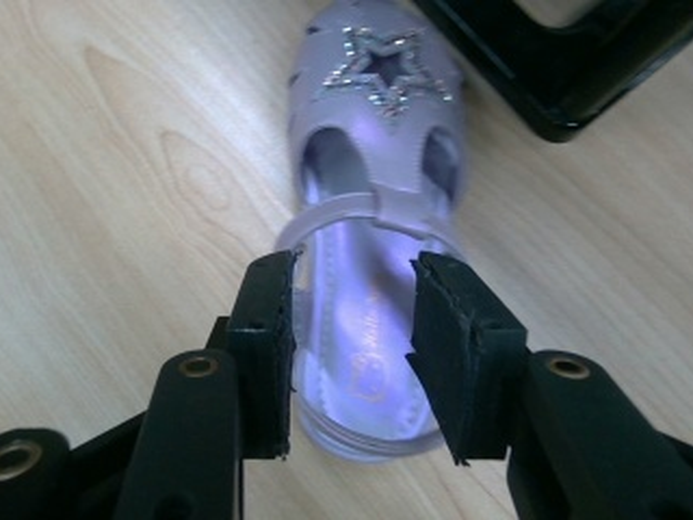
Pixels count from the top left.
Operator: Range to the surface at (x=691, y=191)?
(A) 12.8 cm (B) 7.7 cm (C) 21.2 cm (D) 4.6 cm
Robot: C
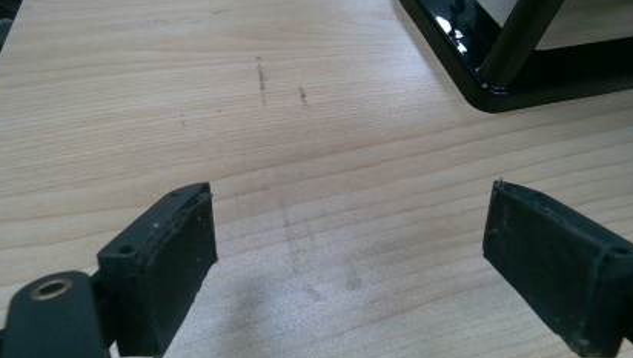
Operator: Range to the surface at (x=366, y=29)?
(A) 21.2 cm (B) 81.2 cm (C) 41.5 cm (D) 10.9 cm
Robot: A
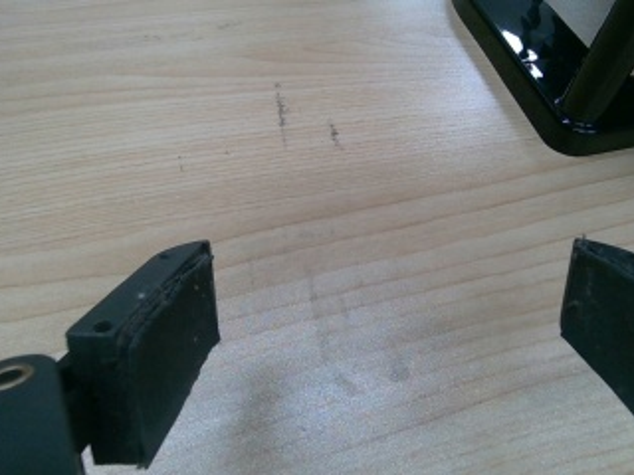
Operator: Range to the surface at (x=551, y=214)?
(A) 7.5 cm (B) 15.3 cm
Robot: B
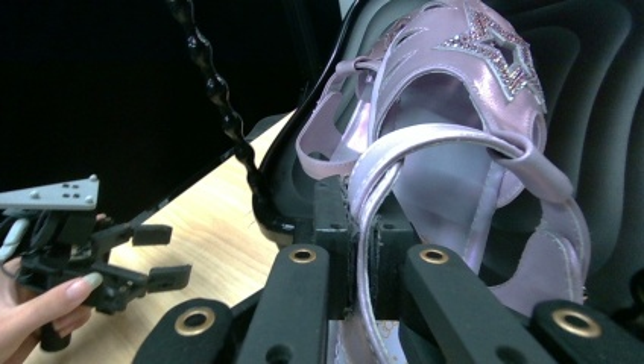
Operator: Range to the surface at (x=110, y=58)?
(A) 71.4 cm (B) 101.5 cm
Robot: A
